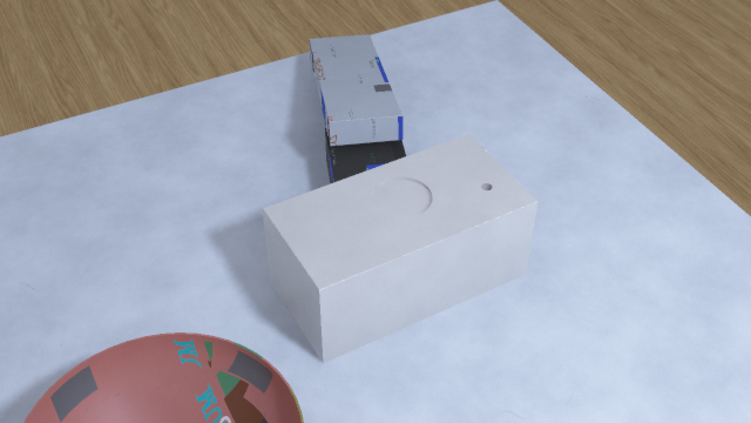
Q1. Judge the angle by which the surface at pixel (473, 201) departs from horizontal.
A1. 0°.

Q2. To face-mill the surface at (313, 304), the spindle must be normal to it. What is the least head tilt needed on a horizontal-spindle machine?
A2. 0°.

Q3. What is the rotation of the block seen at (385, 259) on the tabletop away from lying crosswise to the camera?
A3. 29°.

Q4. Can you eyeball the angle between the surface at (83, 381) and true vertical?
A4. 25°.

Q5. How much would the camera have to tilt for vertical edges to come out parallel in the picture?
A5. 43°.

